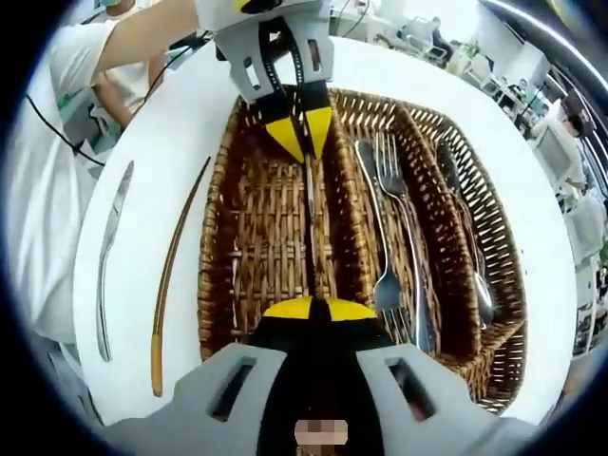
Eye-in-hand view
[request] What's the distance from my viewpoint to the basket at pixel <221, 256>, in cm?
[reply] ~11.0 centimetres
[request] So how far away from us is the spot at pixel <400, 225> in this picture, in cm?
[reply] ~15.9 centimetres
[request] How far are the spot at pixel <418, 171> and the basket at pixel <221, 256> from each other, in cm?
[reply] ~17.2 centimetres
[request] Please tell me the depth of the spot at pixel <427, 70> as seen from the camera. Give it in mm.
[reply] ~443 millimetres
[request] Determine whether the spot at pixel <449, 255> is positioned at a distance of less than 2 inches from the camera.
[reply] no
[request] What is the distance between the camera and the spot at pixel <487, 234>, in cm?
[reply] ~15.4 centimetres
